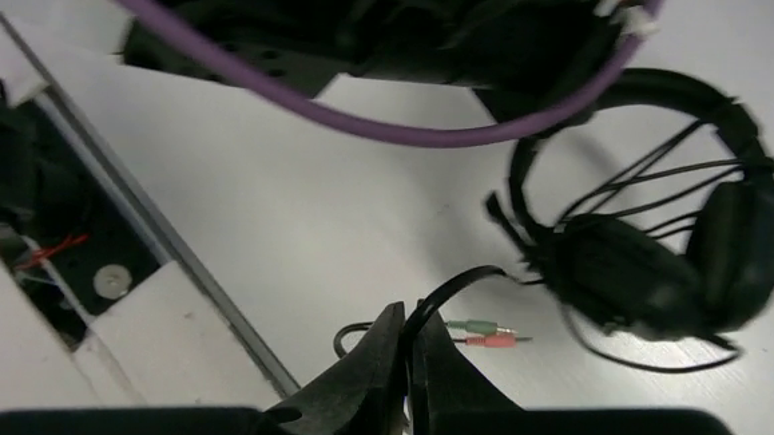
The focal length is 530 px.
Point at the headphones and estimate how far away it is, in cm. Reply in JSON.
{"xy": [602, 267], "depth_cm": 29.8}
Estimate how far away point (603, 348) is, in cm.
43.1
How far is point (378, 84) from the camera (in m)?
0.468
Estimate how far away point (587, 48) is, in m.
0.260
